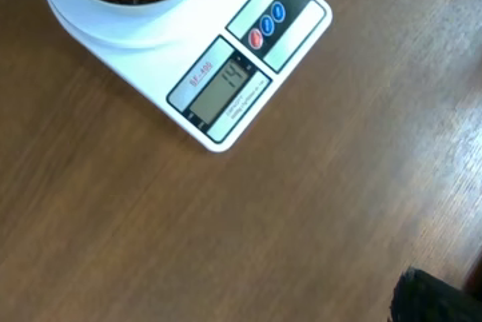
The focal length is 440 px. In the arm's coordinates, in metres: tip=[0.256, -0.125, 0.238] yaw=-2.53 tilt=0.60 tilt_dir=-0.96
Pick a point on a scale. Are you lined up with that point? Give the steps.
Scale: at (207, 56)
Spot straight below the gripper: (195, 223)
Gap right in the image: about 0.008 m
Gap up in the image: about 0.129 m
Image right, in the arm's axes = (cos(yaw), sin(yaw)) = (cos(-2.53), sin(-2.53)) = (-0.819, -0.574)
Image up, in the arm's axes = (-sin(yaw), cos(yaw)) = (0.574, -0.819)
Move = gap right * image right + gap up * image up = 0.008 * (-0.819, -0.574) + 0.129 * (0.574, -0.819) = (0.067, -0.110) m
Target = tip + move = (0.256, -0.125) + (0.067, -0.110) = (0.323, -0.235) m
Distance to move = sqrt(0.067^2 + (-0.110)^2) = 0.129 m
Lined up (within 0.02 m)? 0.129 >= 0.02, so no
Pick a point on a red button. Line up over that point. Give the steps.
Red button: at (255, 36)
Spot straight below the gripper: (195, 223)
Gap right in the image: about 0.046 m
Gap up in the image: about 0.146 m
Image right, in the arm's axes = (cos(yaw), sin(yaw)) = (cos(-2.53), sin(-2.53)) = (-0.819, -0.574)
Image up, in the arm's axes = (-sin(yaw), cos(yaw)) = (0.574, -0.819)
Move = gap right * image right + gap up * image up = 0.046 * (-0.819, -0.574) + 0.146 * (0.574, -0.819) = (0.046, -0.146) m
Target = tip + move = (0.256, -0.125) + (0.046, -0.146) = (0.302, -0.271) m
Distance to move = sqrt(0.046^2 + (-0.146)^2) = 0.153 m
Lined up already (within 0.02 m)? 0.153 >= 0.02, so no
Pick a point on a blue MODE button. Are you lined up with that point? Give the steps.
Blue MODE button: at (279, 12)
Spot straight below the gripper: (195, 223)
Gap right in the image: about 0.066 m
Gap up in the image: about 0.167 m
Image right, in the arm's axes = (cos(yaw), sin(yaw)) = (cos(-2.53), sin(-2.53)) = (-0.819, -0.574)
Image up, in the arm's axes = (-sin(yaw), cos(yaw)) = (0.574, -0.819)
Move = gap right * image right + gap up * image up = 0.066 * (-0.819, -0.574) + 0.167 * (0.574, -0.819) = (0.042, -0.175) m
Target = tip + move = (0.256, -0.125) + (0.042, -0.175) = (0.298, -0.300) m
Distance to move = sqrt(0.042^2 + (-0.175)^2) = 0.180 m
Lined up (within 0.02 m)? 0.180 >= 0.02, so no
